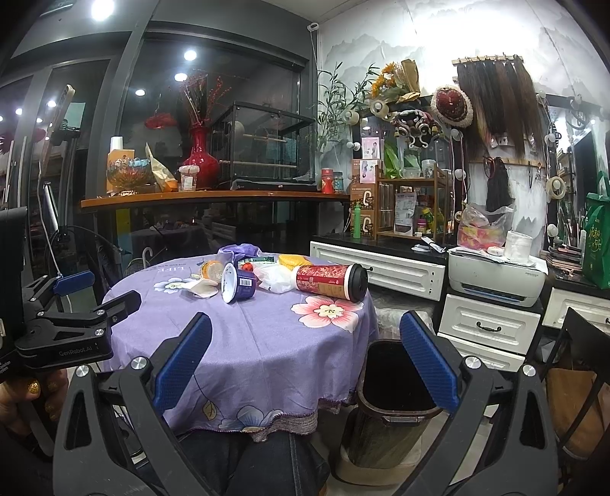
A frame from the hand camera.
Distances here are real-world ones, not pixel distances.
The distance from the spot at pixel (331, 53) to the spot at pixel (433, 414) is 2349 millimeters.
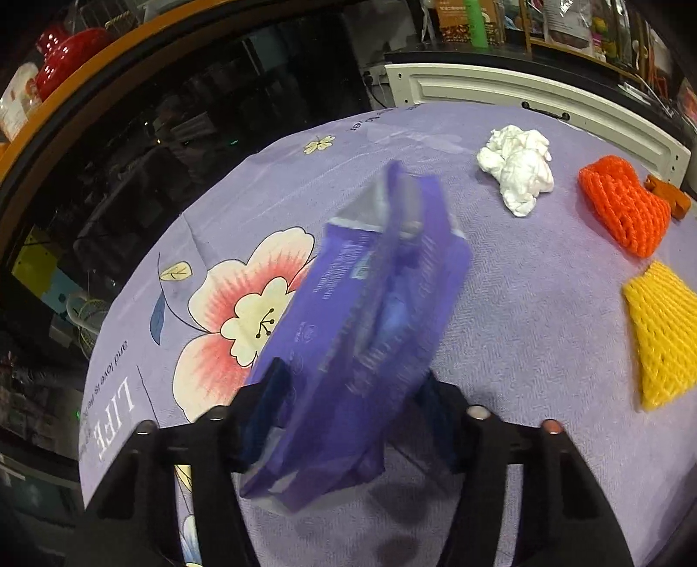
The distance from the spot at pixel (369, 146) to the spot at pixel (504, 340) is 215 millimeters.
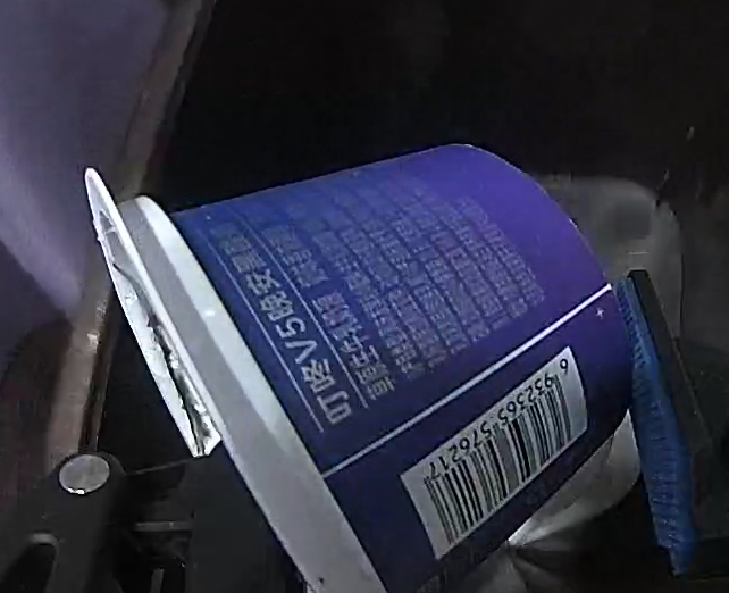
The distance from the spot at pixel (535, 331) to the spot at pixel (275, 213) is 36 millimeters.
